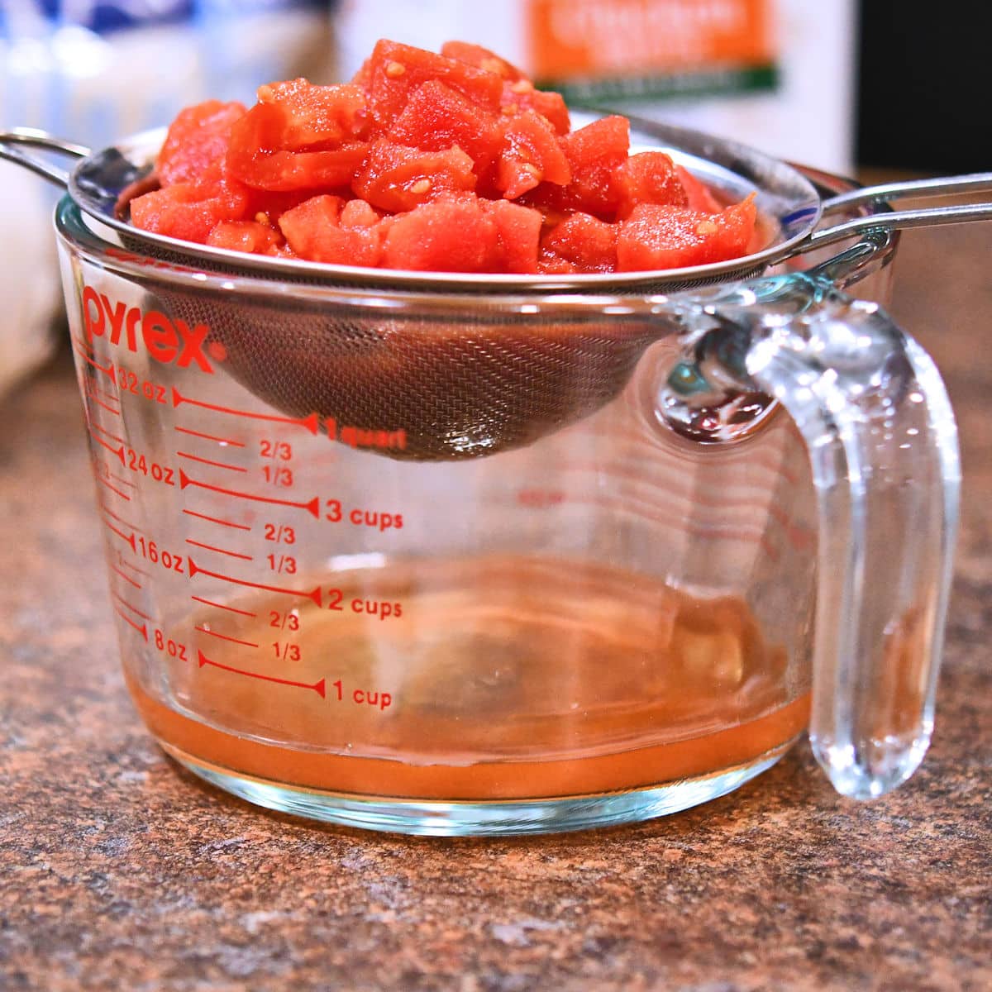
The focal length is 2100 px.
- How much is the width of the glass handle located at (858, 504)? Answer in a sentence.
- I'd estimate 0.025m.
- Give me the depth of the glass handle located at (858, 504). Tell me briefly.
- Roughly 0.362m from the viewpoint.
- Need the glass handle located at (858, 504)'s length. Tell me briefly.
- Around 0.089m, longest side.
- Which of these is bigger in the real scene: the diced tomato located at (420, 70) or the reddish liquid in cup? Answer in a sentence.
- The reddish liquid in cup wins.
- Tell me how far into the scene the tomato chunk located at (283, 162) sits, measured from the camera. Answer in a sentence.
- The camera is 0.408m from the tomato chunk located at (283, 162).
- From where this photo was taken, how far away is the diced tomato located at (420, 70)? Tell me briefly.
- Somewhere near 0.421m.
